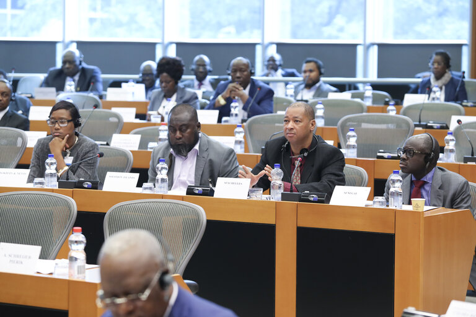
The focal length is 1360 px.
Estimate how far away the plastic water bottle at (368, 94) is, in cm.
1514.9
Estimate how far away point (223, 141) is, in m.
9.809
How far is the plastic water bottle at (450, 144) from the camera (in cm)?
961.9
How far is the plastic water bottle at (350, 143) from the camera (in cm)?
968.7
